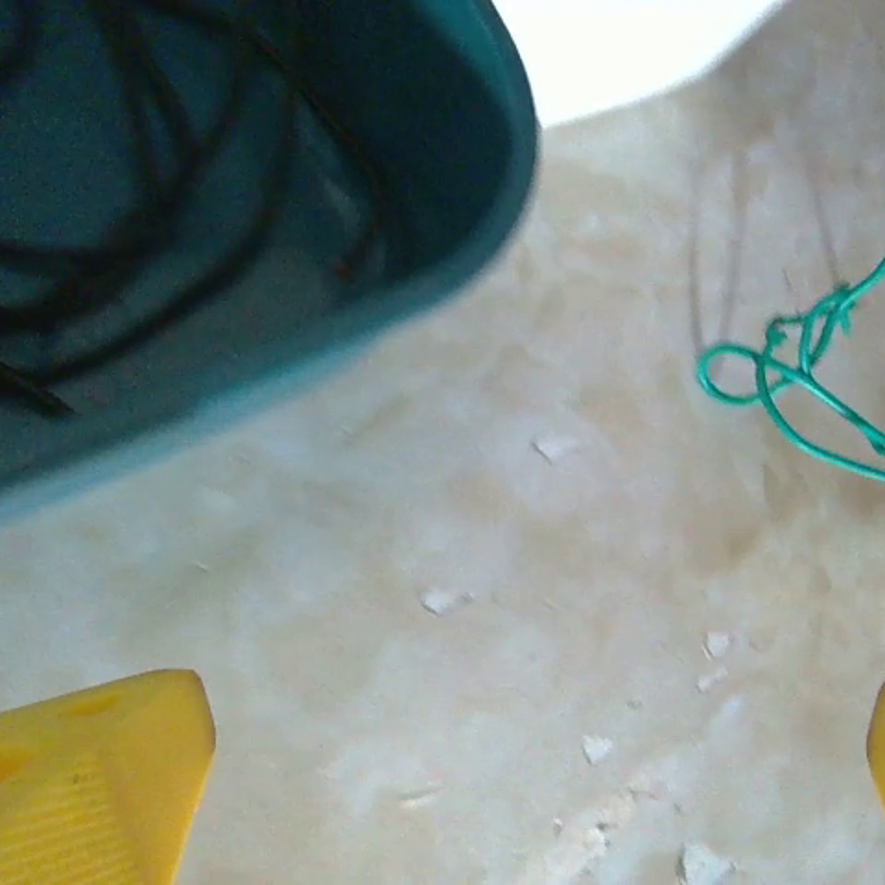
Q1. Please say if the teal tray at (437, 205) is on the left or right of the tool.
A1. Left

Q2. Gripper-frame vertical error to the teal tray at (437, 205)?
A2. Up 49 mm

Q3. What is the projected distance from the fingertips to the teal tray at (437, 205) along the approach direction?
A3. 105 mm

